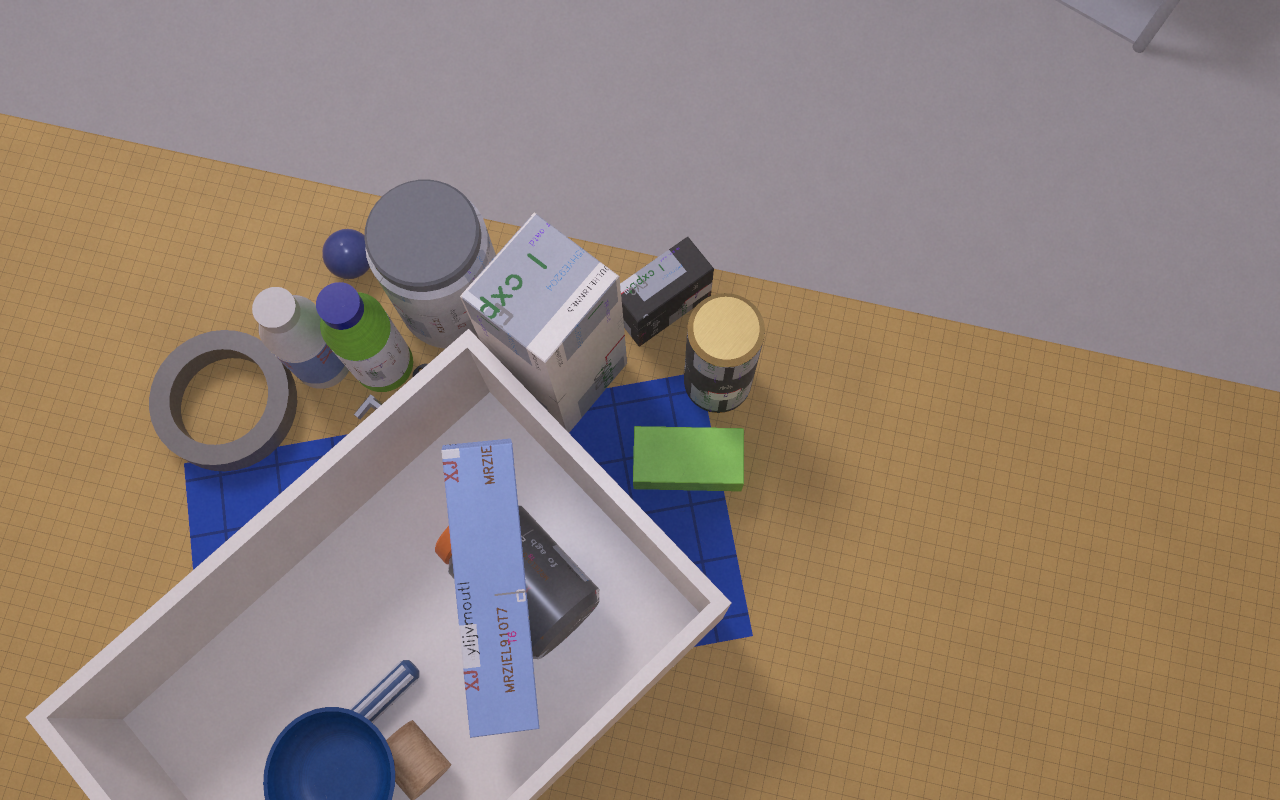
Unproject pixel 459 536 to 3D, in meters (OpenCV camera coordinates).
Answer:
(-0.119, 0.090, 0.811)

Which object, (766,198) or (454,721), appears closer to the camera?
(454,721)

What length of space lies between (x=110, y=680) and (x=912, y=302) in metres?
1.34

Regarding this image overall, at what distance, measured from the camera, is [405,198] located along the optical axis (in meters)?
0.86

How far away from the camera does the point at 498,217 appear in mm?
1924

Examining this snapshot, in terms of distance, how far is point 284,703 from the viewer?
2.974 ft

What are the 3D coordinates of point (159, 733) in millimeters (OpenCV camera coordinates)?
(-352, 244, 902)

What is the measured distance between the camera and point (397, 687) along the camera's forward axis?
89.1 cm

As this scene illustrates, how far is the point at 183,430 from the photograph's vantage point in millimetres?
952

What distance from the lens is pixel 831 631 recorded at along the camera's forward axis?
918 mm

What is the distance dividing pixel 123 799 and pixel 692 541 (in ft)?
1.40

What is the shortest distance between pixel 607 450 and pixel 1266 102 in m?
1.51

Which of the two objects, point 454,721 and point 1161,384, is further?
point 1161,384

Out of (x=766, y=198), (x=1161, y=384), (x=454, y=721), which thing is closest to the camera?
(x=454, y=721)

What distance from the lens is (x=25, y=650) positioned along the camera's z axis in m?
0.92

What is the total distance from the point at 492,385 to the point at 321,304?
14.0 centimetres

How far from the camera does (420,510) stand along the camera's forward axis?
3.091ft
